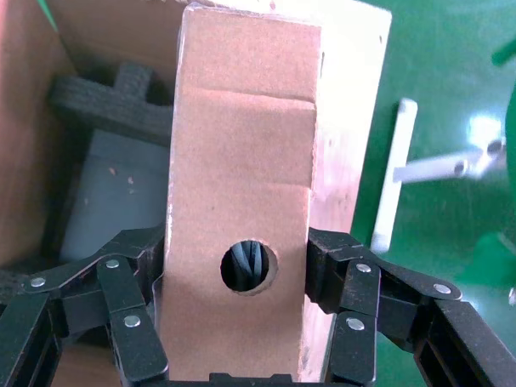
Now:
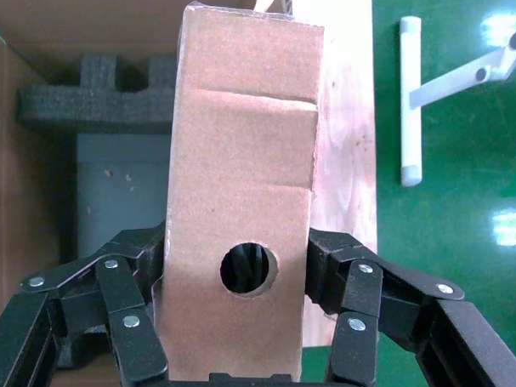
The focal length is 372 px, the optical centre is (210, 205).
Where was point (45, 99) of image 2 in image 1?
[78, 91]
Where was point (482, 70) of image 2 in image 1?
[461, 163]
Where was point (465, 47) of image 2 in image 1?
[450, 138]
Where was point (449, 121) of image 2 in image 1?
[423, 201]
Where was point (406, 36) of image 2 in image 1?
[403, 115]
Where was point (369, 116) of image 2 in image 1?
[355, 179]
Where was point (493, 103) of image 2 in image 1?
[464, 195]
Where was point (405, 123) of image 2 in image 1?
[385, 195]
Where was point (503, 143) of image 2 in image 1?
[466, 233]
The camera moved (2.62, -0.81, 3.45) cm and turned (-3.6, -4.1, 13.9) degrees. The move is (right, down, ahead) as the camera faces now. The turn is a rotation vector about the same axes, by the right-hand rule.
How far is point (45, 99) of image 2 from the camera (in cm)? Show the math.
Same point in image 1: (78, 91)
Lens distortion: small
With the camera's turn undone = (78, 91) rotated by (3.6, 4.1, -13.9) degrees = (79, 100)
Parallax in x = 79 − 45 = 34 px
Pixels from centre = 79 − 210 = -131 px
Depth = (focal length × move right − pixels from centre × move ahead) / parallax = (372 × 2.62 − (-131) × 3.45) / 34 = (974.64 − (-451.95)) / 34 = 1426.59 / 34 = 42.0 cm
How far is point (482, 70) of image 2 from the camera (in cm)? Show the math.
Same point in image 1: (461, 163)
Lens distortion: small
With the camera's turn undone = (461, 163) rotated by (3.6, 4.1, -13.9) degrees = (484, 70)
Parallax in x = 484 − 482 = 2 px, too small to triangulate
Depth ≈ 76.8 cm
